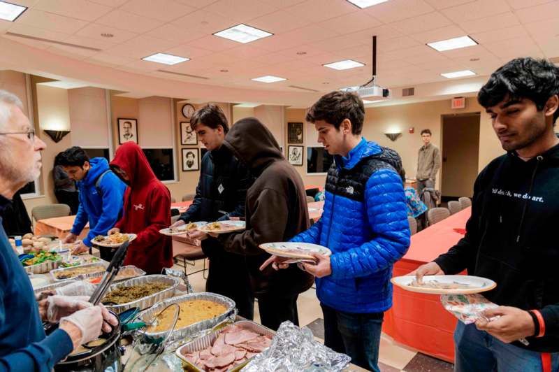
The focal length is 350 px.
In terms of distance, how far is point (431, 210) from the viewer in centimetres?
426

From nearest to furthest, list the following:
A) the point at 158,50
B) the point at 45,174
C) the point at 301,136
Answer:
the point at 158,50 → the point at 45,174 → the point at 301,136

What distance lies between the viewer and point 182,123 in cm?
834

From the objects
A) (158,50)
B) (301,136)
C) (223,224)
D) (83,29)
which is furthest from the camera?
(301,136)

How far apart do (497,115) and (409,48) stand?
4.61 metres

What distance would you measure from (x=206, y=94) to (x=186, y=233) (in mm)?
6460

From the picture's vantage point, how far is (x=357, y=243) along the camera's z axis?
4.23 ft

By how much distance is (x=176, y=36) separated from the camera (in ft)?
14.3

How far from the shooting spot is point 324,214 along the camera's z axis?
1.45 meters

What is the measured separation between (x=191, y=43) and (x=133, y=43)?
75 centimetres

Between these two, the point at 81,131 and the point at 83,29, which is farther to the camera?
the point at 81,131

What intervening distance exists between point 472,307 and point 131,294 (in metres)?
1.29

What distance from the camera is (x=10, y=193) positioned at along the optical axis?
32.1 inches

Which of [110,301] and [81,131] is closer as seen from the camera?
[110,301]

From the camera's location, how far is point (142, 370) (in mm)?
1017

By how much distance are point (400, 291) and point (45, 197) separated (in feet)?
20.2

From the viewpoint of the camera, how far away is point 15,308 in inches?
28.4

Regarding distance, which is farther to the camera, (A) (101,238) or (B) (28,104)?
(B) (28,104)

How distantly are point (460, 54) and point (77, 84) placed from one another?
6.38 m

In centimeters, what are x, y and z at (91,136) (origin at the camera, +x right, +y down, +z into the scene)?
(-373, -99, 692)

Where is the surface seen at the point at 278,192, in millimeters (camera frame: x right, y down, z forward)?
(-5, 29, 1521)

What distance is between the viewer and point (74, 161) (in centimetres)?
236

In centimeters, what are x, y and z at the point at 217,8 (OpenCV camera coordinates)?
(-63, -180, 355)
